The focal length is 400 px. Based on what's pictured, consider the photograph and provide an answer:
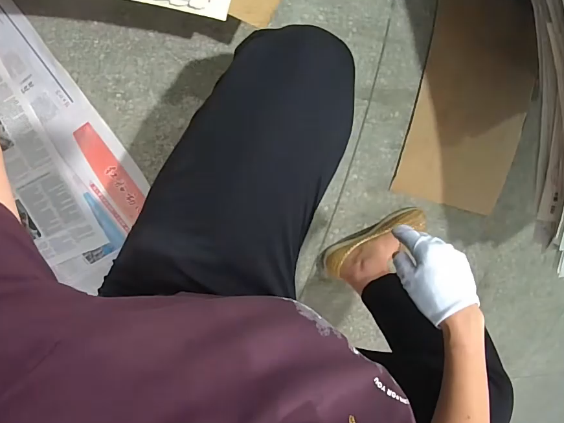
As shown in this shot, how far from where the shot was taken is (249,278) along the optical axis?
0.415 m

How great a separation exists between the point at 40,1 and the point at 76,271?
53.4 cm

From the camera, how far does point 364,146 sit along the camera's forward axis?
2.458 ft

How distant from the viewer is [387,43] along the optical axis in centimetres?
66.8

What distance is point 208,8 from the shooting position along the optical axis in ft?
1.531

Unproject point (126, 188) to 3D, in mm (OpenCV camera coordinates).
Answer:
(-276, -43, 675)

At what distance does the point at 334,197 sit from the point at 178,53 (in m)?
0.392

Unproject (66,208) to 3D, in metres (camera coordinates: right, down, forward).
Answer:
(-0.397, -0.010, 0.663)

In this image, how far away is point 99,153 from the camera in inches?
25.08

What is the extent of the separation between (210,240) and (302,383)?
0.198 metres

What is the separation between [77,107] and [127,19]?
0.173 m

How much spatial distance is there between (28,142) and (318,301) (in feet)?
2.255

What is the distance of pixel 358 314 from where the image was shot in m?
0.944

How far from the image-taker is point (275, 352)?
233mm

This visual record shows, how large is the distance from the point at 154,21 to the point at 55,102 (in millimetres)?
216

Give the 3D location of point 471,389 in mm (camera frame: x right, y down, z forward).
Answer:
(229, 187, 385)

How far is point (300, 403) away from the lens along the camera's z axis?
0.711 feet

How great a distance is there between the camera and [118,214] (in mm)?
693
